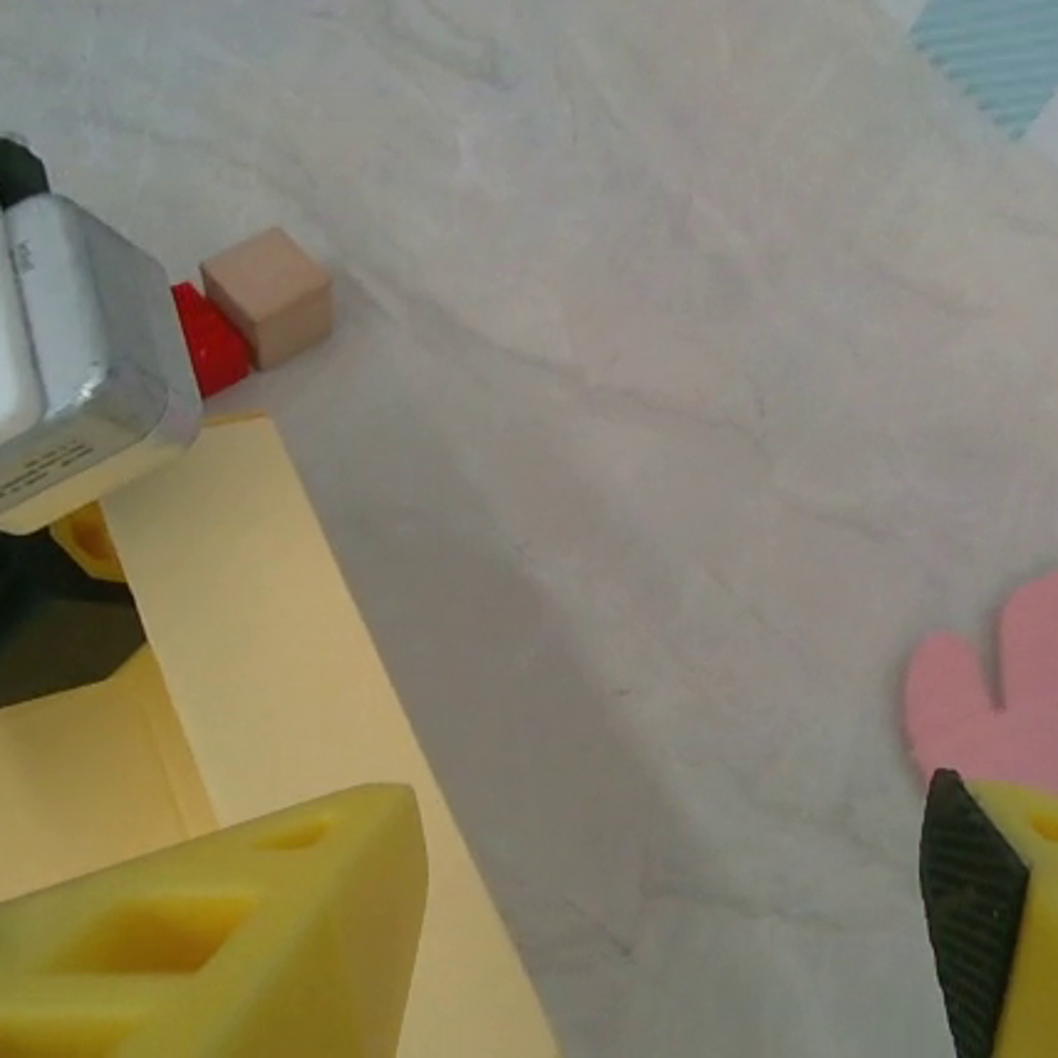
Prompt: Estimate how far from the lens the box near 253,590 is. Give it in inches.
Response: 7.6

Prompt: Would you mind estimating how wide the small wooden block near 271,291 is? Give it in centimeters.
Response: 3.5

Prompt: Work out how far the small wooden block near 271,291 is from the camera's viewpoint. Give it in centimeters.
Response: 31.5

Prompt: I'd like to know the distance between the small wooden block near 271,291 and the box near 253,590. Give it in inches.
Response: 6.0

